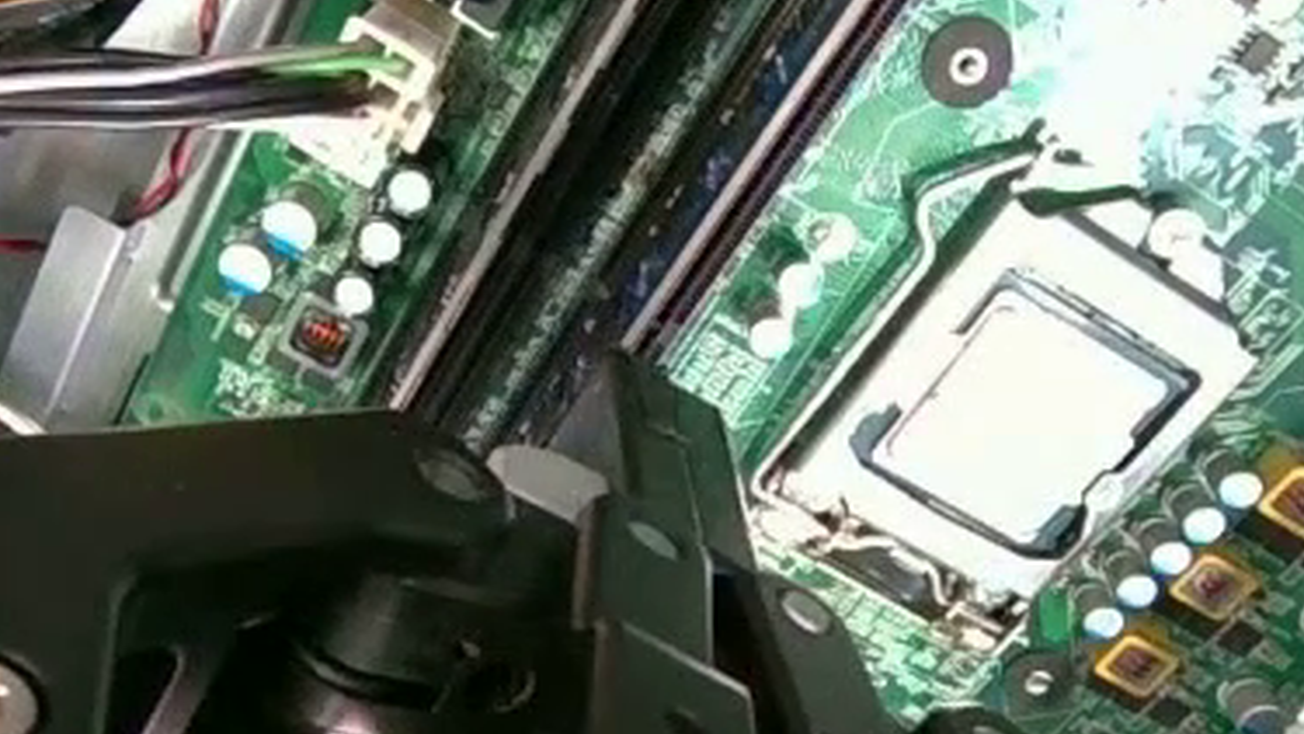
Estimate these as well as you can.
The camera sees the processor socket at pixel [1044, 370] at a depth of 0.201 meters.
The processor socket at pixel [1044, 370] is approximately 0.065 meters in width.
